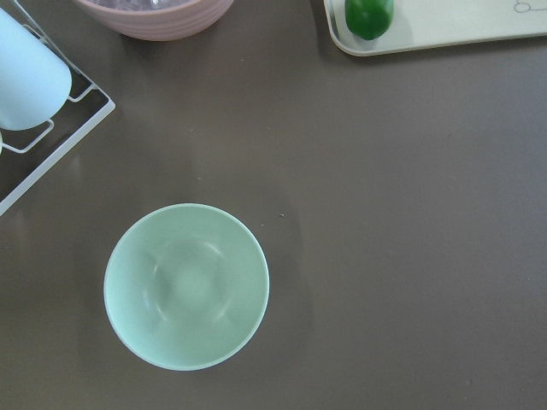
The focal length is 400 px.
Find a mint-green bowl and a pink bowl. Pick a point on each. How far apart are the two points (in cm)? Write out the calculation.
Mint-green bowl: at (185, 285), depth ≈ 37.8 cm
Pink bowl: at (154, 13), depth ≈ 33.0 cm
Offset across the image ≈ 23.7 cm
Depth offset = 37.8 - 33.0 = 4.8 cm
Distance = √(offset across the image² + depth offset²) = √(23.7² + 4.8²) = 24.2 cm
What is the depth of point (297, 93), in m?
0.42
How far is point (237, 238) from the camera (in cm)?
35.1
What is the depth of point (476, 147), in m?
0.42
